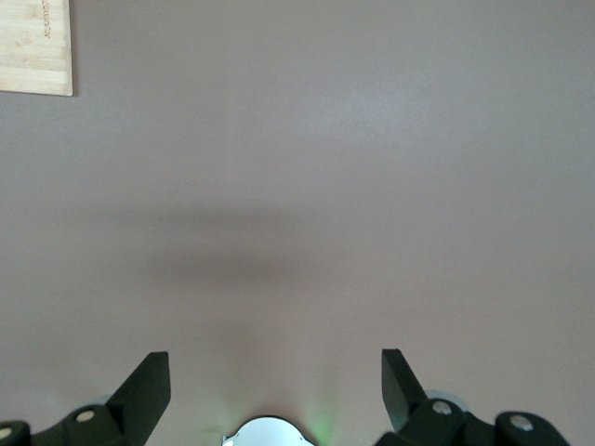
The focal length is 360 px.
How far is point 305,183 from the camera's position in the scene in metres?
0.615

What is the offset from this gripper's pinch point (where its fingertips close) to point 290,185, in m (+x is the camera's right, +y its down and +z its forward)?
(-0.005, -0.127, 0.453)

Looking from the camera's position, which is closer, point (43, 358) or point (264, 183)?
point (264, 183)

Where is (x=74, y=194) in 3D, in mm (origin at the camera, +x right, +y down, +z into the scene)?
(-400, -53, 635)

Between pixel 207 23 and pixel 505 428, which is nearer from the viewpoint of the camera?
pixel 505 428

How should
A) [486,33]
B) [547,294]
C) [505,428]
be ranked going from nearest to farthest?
1. [505,428]
2. [486,33]
3. [547,294]

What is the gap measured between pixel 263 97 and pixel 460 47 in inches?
12.68

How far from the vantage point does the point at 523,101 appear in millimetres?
575

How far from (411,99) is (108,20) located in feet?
1.660

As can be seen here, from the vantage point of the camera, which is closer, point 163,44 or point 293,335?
point 163,44

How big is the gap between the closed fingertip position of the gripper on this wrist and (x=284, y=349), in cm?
54.5

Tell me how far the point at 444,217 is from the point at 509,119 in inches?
7.39

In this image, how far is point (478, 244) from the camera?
0.624 meters

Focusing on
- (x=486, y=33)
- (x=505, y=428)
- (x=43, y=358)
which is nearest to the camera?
(x=505, y=428)

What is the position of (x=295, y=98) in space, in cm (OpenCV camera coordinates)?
(-0.8, -20.7, 58.8)

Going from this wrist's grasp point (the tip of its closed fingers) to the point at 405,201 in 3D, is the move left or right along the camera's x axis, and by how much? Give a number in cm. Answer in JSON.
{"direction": "right", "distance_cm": 19.2}

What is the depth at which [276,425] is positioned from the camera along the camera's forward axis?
69.4 cm

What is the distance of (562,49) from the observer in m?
0.557

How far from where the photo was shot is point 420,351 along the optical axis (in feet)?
2.191

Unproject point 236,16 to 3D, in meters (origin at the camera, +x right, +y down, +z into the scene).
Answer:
(-0.100, -0.331, 0.566)

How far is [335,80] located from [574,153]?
0.412 metres

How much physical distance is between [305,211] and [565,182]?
1.442ft

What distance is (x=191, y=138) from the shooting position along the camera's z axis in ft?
1.992

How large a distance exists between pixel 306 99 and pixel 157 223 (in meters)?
0.337

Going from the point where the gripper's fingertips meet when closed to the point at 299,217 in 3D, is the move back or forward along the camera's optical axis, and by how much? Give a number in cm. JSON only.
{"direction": "forward", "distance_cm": 46.3}

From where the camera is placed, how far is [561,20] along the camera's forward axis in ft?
1.803

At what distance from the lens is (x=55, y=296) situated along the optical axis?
67.5 cm
